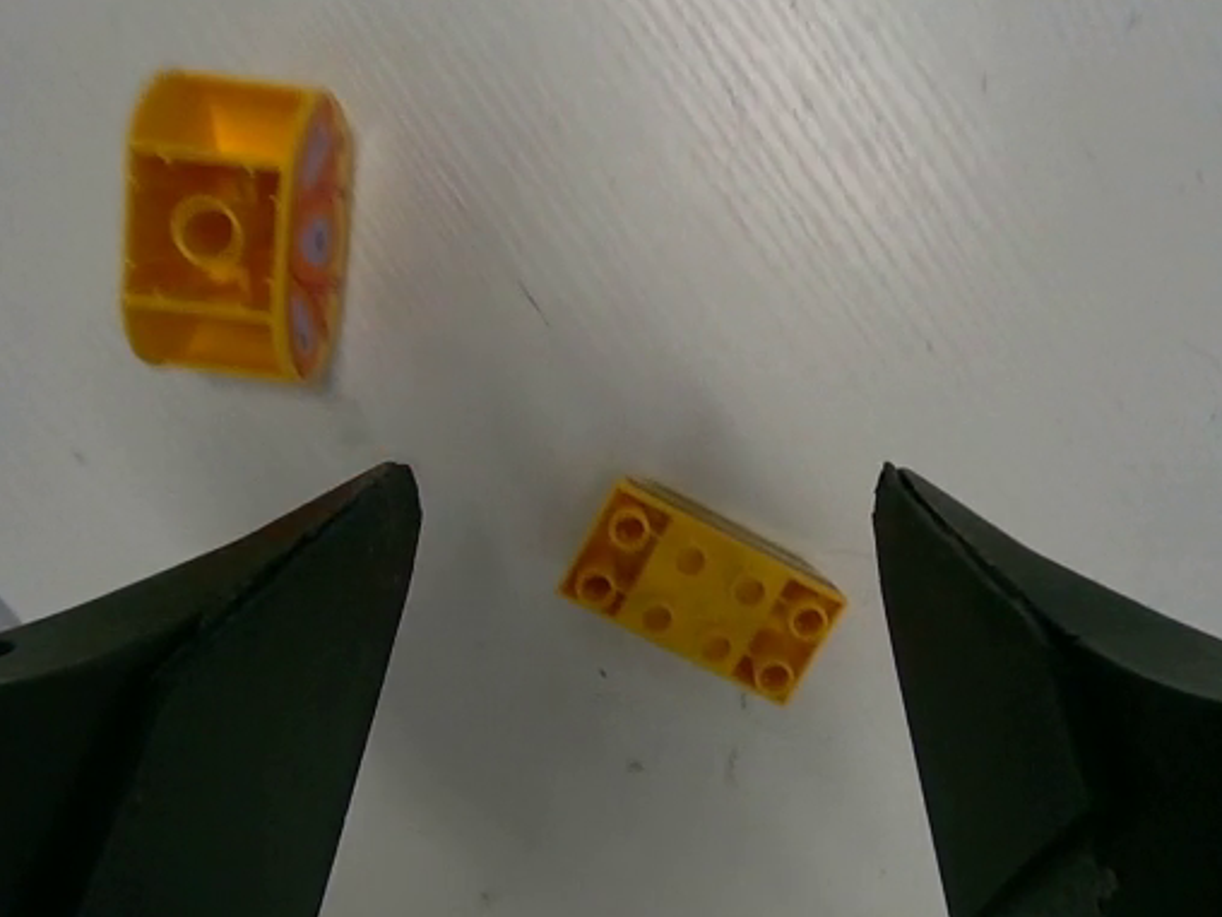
Compute the real length of the lego at (665, 566). Report lengths in millimetres. Format: JSON

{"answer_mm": 61}

Camera distance of the lego at (665, 566), in millimetres? Format: JSON

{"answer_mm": 224}

How wide does the hand have to open to take the lego at (665, 566), in millimetres? Format: JSON

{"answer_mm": 33}

